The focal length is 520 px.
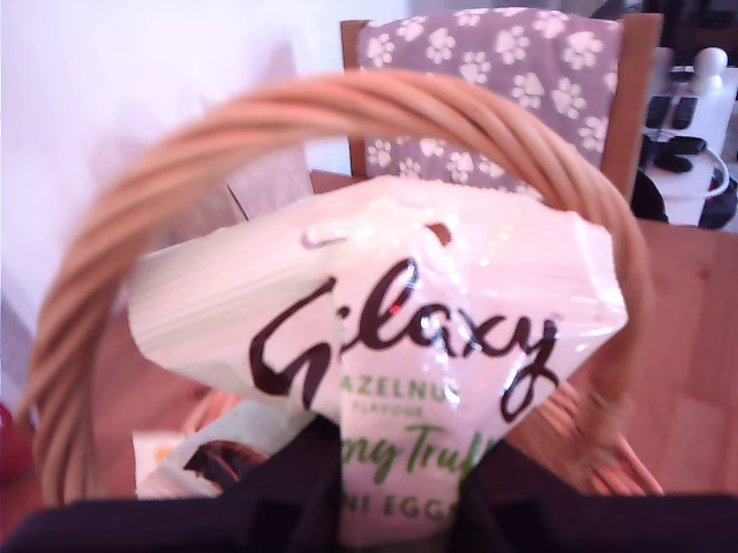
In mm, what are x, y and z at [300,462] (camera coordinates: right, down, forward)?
(-13, 31, 90)

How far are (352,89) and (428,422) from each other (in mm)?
68

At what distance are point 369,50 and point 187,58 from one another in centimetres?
18.8

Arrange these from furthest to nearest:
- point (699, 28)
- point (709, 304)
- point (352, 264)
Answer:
point (699, 28) → point (709, 304) → point (352, 264)

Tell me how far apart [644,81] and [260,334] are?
46.0 centimetres

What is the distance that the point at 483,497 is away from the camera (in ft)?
0.261

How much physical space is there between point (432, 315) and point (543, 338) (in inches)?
0.81

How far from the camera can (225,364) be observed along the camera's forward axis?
0.317 feet

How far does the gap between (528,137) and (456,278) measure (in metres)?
0.044

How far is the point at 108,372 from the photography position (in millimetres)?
438

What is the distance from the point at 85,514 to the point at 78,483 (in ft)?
0.300

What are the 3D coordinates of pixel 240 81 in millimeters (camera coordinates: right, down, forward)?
(-145, -215, 557)

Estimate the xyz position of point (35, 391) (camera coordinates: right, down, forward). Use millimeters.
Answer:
(-79, 25, 121)

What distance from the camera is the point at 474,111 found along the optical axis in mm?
111

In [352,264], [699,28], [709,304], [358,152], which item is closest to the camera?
[352,264]

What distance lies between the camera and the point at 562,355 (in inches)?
3.63

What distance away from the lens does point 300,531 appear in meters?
0.072

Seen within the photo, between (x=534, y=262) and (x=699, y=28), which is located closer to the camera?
(x=534, y=262)

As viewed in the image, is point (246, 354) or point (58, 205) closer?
point (246, 354)

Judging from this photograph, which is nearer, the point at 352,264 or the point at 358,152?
the point at 352,264

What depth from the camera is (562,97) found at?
0.476 m

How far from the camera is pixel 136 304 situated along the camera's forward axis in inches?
4.03

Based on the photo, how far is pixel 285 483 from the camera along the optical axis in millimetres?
83
